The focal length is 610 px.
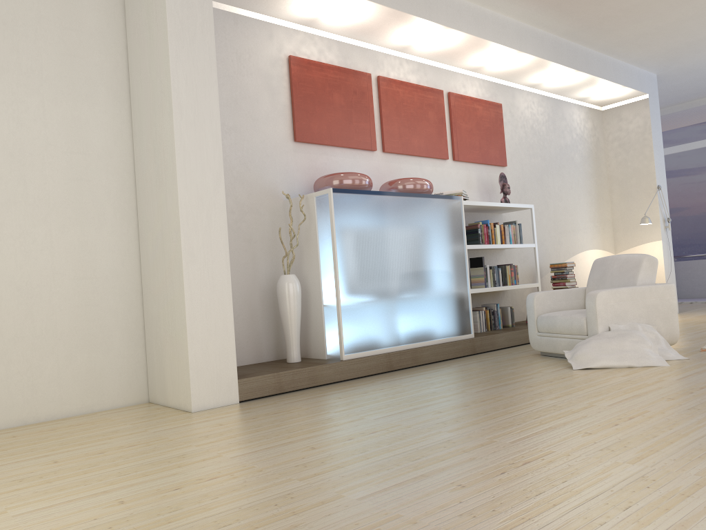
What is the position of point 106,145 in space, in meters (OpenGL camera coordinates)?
(-1.82, 0.88, -4.50)

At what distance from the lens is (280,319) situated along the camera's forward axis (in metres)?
5.35

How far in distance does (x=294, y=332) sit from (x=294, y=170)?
1533 millimetres

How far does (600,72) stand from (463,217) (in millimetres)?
3604

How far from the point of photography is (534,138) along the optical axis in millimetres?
8183

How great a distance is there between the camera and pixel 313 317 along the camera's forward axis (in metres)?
5.19

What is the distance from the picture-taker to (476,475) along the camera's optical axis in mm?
2317

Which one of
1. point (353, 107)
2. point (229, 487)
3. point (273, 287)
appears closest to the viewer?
point (229, 487)

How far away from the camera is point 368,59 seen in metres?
6.29

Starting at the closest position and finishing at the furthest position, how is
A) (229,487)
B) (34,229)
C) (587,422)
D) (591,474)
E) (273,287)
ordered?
(591,474)
(229,487)
(587,422)
(34,229)
(273,287)

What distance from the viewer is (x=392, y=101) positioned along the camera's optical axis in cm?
642

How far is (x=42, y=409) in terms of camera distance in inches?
161

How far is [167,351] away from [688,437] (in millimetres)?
3206

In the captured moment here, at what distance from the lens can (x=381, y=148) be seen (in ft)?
20.7

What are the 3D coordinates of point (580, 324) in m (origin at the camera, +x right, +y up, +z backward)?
(1.86, -0.49, -5.00)

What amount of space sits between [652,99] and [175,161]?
25.1ft

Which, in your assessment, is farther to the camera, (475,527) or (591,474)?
(591,474)

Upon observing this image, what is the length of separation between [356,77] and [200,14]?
2135mm

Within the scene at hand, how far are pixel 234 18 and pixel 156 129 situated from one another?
5.19 feet

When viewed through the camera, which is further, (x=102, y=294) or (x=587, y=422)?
(x=102, y=294)

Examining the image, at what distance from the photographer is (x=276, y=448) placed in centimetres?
294

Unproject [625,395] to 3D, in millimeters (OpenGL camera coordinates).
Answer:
(1589, -758, -3564)

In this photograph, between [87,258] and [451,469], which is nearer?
[451,469]
